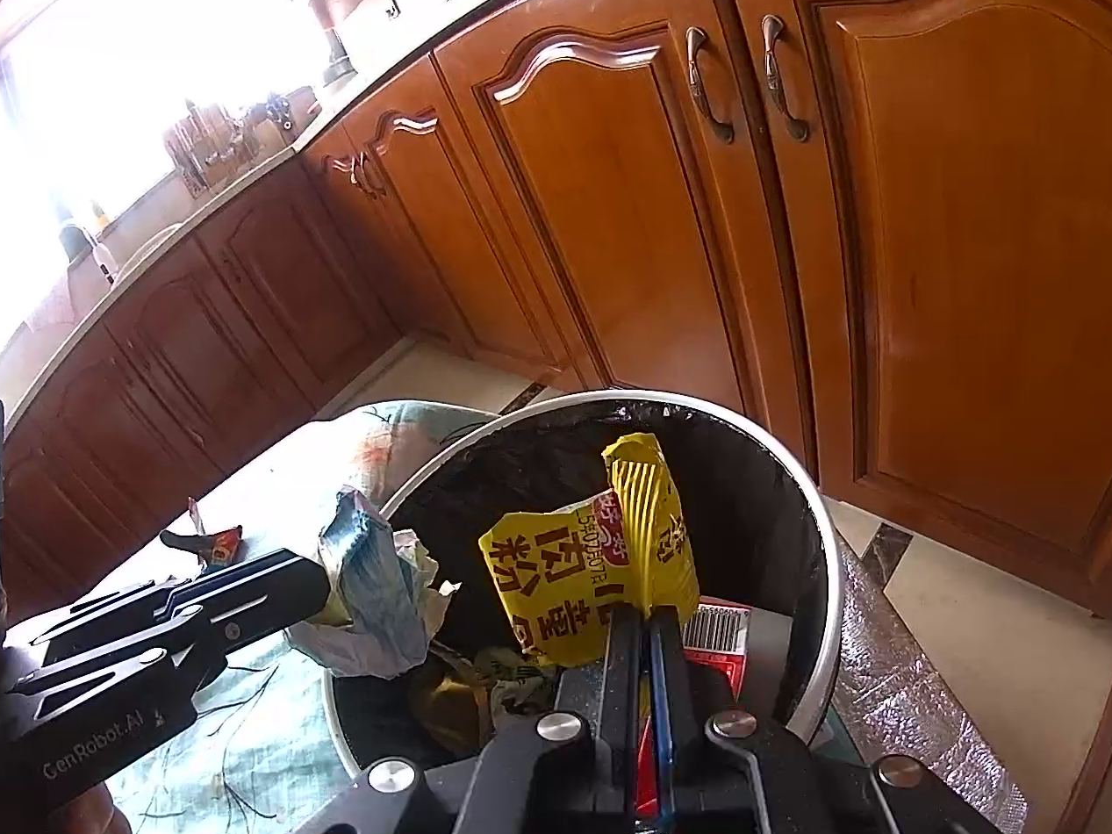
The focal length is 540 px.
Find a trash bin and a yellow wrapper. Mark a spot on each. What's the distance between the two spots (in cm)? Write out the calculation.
Trash bin: pixel (757, 521), depth ≈ 22.3 cm
Yellow wrapper: pixel (563, 568), depth ≈ 12.4 cm
Offset across the image ≈ 6.8 cm
Depth offset = 22.3 - 12.4 = 9.9 cm
Total distance = sqrt(offset across the image^2 + depth offset^2) = sqrt(6.8^2 + 9.9^2) = 12.0 cm
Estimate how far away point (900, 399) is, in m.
0.509
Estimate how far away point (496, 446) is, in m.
0.252
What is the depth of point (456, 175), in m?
0.711
